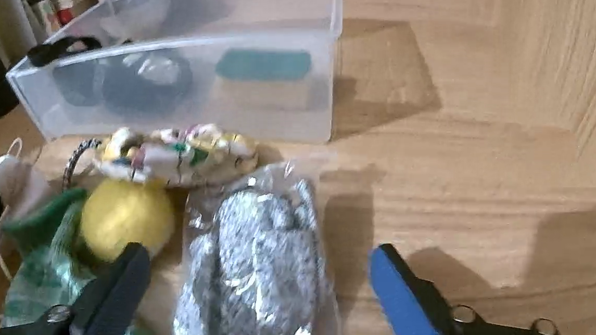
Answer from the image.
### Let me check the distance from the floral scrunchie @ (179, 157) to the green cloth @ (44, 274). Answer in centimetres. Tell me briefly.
Just about 8.9 centimetres.

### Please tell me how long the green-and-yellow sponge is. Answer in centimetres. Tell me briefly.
Around 5.0 centimetres, longest side.

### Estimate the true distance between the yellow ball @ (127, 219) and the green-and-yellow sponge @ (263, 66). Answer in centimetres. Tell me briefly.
roughly 9.9 centimetres

